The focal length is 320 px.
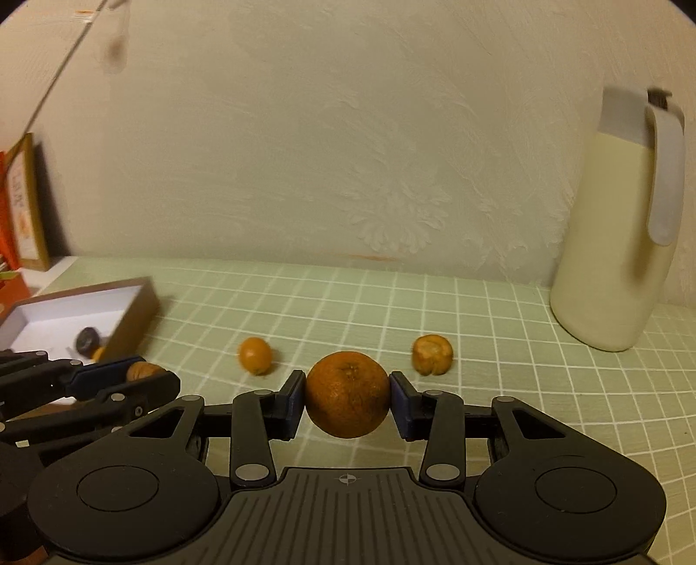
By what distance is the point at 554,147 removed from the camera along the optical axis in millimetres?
297

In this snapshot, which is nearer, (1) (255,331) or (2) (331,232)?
(1) (255,331)

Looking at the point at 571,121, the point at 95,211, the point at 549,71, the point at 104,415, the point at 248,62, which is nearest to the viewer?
the point at 104,415

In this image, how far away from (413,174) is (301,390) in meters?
0.323

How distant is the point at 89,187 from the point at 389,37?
2.024 feet

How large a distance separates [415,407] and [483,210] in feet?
1.114

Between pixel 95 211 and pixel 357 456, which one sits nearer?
pixel 357 456

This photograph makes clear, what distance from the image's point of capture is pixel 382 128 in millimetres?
344

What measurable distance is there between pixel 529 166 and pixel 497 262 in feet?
0.448

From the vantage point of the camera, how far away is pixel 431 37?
26.4 centimetres

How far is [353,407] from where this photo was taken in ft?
0.389

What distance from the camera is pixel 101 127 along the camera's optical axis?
40.2 centimetres

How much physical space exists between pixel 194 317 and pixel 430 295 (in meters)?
0.284

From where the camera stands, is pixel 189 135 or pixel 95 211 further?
pixel 95 211

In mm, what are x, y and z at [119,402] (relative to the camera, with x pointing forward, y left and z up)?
(118, 106, -47)

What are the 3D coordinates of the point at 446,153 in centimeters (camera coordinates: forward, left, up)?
(34.3, -11.5, 17.2)

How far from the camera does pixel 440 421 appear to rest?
80 millimetres

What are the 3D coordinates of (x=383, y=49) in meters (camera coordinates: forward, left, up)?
(0.286, -0.039, 0.284)

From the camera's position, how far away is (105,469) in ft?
0.152

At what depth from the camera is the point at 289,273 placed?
428mm

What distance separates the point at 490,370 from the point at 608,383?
0.439 ft

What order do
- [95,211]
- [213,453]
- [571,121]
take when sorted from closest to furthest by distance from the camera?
[213,453]
[571,121]
[95,211]

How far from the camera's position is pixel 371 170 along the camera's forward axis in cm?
37.7
